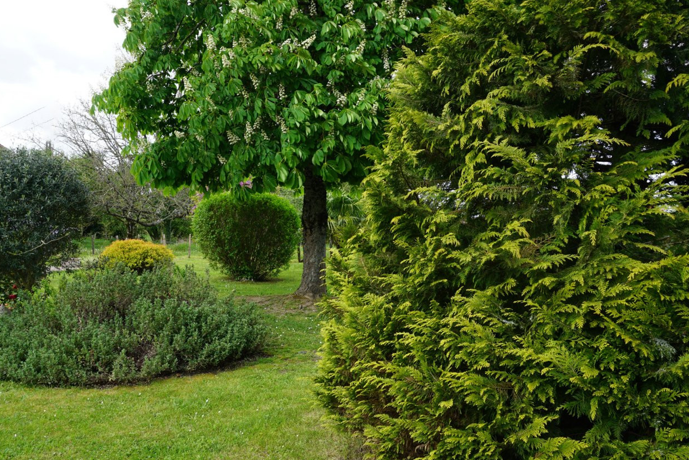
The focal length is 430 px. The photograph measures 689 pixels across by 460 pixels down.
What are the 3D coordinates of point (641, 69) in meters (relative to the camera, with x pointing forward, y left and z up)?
(2.16, -1.37, 0.75)

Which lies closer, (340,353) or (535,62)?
(535,62)

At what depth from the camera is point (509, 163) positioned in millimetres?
2385

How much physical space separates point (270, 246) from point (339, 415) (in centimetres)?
1153

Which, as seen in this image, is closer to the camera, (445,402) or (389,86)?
(445,402)

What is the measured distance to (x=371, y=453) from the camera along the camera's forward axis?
2968 millimetres

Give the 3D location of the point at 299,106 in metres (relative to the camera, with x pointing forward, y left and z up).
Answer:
(5.98, 0.65, 1.72)

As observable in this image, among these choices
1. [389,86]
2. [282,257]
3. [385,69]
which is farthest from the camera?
[282,257]

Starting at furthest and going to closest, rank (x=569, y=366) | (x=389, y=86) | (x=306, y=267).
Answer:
(x=306, y=267)
(x=389, y=86)
(x=569, y=366)

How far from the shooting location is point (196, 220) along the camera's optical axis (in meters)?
14.2

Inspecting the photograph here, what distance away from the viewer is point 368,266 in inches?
113

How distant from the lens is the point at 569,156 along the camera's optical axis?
2.09 m

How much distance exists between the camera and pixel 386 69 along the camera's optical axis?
6.58 metres

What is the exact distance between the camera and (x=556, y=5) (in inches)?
87.6

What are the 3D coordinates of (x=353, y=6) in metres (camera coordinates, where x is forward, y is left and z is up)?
(6.89, -0.11, 3.51)

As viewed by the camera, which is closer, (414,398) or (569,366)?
(569,366)

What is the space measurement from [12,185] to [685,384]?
9.21 m

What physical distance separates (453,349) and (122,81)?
22.4 ft

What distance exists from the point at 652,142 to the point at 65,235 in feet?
29.4

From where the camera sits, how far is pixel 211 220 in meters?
13.8

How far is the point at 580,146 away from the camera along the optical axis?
215cm

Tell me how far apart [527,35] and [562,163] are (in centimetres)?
81

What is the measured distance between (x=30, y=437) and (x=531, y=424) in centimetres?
402
